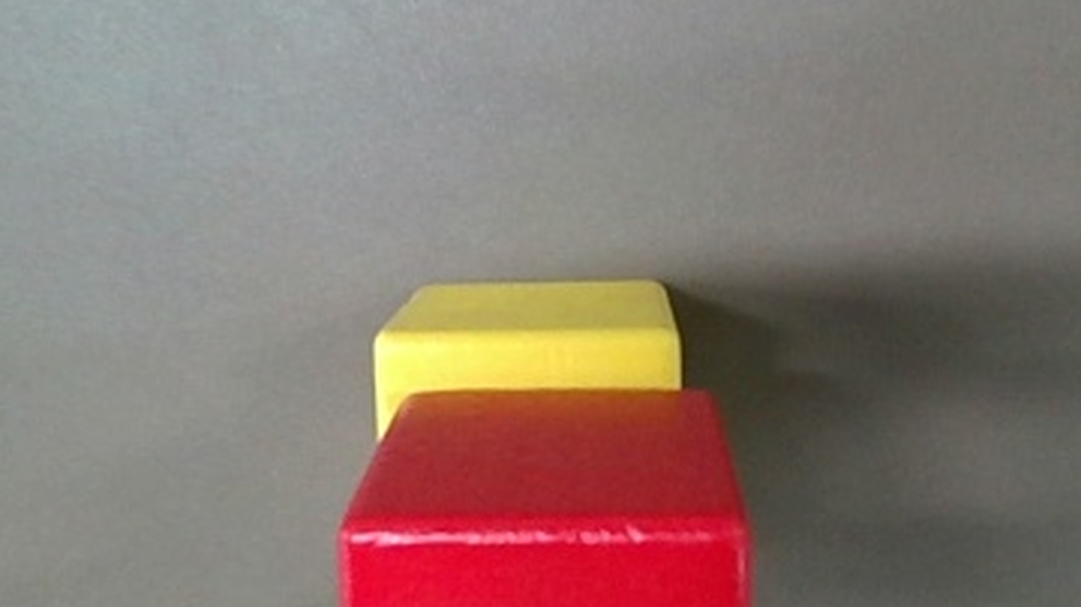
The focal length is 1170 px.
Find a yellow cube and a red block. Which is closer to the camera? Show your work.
Yellow cube: pixel (526, 347), depth ≈ 18.6 cm
Red block: pixel (545, 599), depth ≈ 14.5 cm
Depths: 14.5 < 18.6
Closer to the camera: red block
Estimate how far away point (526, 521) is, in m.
0.146
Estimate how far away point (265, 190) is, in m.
0.230
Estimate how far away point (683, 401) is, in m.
0.185
